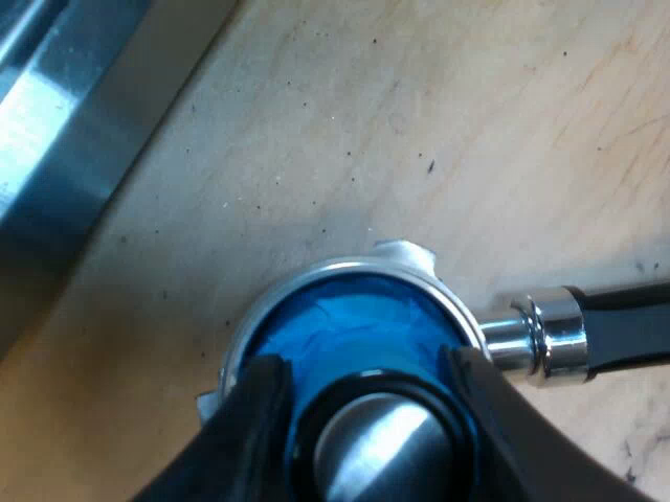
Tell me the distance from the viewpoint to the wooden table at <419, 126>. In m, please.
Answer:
0.166 meters
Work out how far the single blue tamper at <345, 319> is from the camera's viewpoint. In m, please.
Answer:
0.130 meters
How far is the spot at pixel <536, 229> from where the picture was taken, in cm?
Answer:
17.0 centimeters
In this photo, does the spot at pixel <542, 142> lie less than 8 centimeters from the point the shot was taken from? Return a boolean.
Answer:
False
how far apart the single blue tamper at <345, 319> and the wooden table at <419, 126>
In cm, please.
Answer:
6.3 centimeters
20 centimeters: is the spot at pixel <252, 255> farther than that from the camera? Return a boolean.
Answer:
False
